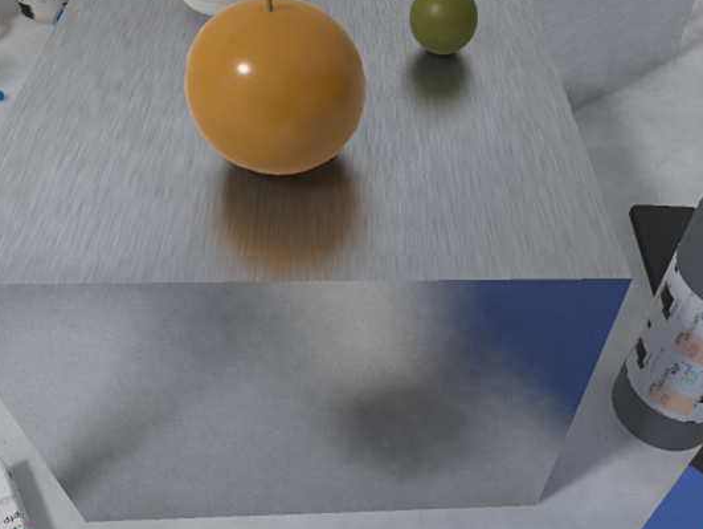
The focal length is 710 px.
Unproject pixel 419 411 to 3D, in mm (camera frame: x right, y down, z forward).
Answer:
(36, 78, 375)

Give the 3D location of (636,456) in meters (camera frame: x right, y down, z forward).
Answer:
(0.201, 0.136, 0.487)

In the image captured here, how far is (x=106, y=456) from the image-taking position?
0.405m

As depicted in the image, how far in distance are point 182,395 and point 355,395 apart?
0.280ft

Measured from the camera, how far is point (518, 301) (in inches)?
12.12

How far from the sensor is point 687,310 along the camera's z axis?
403mm

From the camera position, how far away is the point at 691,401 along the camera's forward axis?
443 millimetres

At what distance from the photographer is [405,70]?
15.94 inches

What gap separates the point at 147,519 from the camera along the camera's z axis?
467 mm

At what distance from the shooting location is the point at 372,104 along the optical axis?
0.383 meters

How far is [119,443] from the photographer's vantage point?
1.295 feet

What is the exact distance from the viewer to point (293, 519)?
18.31 inches

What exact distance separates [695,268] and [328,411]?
21.9 cm

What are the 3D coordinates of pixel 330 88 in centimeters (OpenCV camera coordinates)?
(-0.9, -7.3, 29.8)
